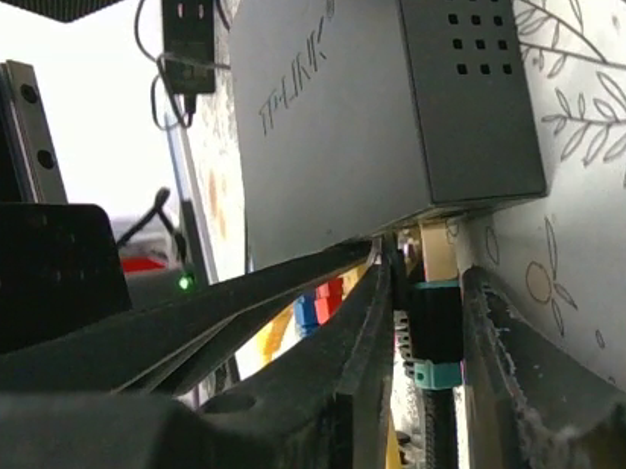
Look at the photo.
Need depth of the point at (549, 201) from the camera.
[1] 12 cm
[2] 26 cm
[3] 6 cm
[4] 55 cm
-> 1
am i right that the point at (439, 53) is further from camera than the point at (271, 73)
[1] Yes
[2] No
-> 2
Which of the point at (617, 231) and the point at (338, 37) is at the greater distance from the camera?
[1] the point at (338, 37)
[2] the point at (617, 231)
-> 1
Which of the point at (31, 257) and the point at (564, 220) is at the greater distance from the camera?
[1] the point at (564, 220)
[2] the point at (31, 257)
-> 2
